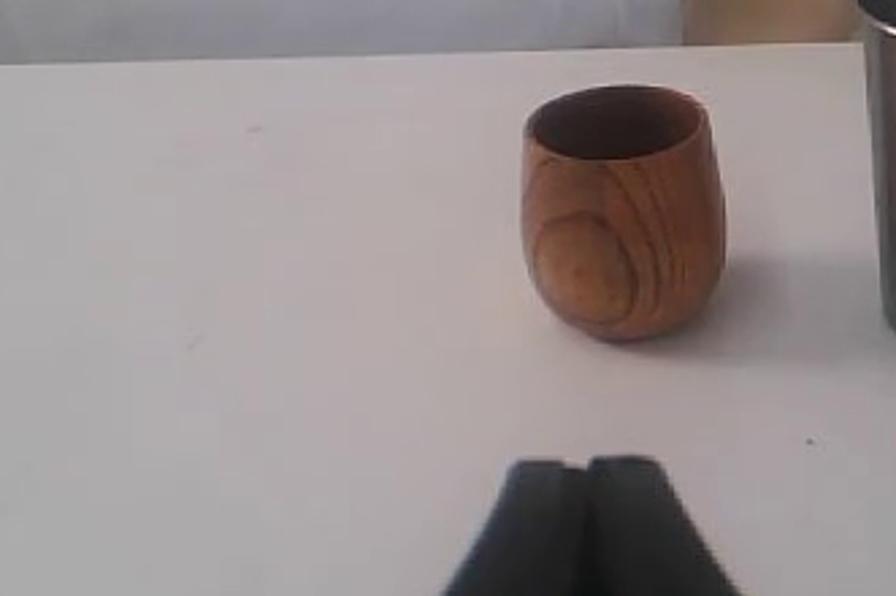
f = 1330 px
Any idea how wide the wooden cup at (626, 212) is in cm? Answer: 6.9
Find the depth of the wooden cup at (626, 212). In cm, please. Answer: 42.9
